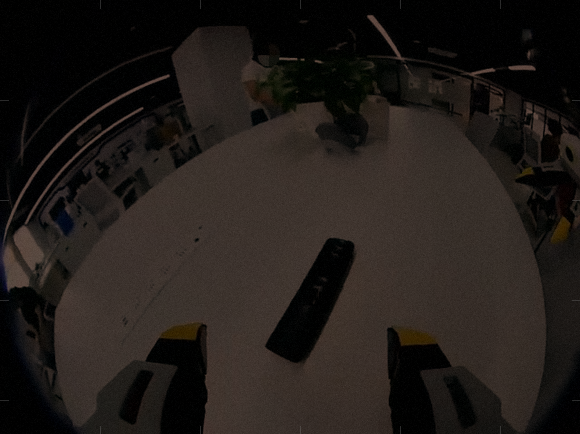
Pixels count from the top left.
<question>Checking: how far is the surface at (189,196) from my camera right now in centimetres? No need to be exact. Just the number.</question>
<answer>44</answer>
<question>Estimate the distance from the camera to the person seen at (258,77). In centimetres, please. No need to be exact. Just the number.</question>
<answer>102</answer>
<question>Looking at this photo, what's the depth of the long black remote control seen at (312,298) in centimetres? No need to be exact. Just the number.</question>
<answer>19</answer>
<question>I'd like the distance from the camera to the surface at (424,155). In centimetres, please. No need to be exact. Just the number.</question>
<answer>41</answer>
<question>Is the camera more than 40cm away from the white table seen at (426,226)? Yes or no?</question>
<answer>No.</answer>
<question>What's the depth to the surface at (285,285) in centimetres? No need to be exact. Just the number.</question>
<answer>22</answer>
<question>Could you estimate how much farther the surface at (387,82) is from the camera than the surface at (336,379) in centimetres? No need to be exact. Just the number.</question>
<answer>375</answer>
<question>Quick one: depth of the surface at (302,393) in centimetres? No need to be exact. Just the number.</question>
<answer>13</answer>
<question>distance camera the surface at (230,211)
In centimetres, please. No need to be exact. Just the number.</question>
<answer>35</answer>
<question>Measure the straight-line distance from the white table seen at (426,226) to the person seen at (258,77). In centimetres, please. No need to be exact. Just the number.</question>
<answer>143</answer>
